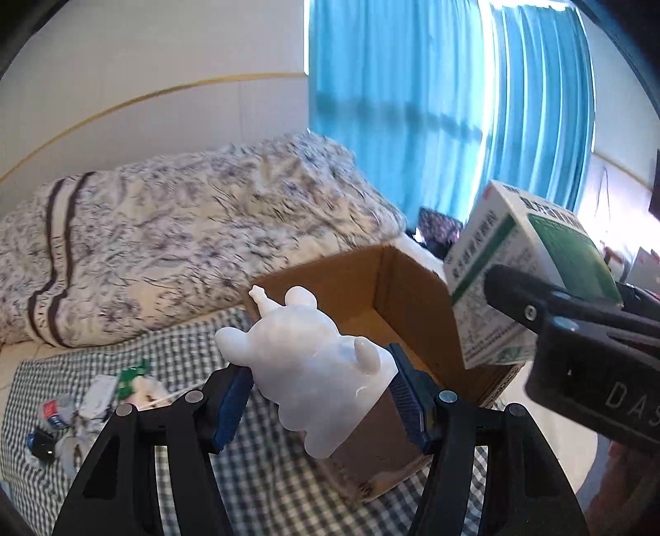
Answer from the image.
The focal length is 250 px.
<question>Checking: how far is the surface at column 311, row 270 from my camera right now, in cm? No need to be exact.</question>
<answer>Roughly 35 cm</answer>
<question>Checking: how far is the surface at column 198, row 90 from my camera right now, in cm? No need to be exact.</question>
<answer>Roughly 79 cm</answer>
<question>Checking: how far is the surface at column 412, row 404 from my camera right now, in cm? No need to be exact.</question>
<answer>Roughly 7 cm</answer>
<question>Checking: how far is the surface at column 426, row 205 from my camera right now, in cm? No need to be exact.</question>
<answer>Roughly 180 cm</answer>
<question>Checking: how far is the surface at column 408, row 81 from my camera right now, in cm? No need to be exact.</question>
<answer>Roughly 112 cm</answer>
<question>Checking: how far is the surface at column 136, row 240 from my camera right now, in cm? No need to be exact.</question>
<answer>Roughly 55 cm</answer>
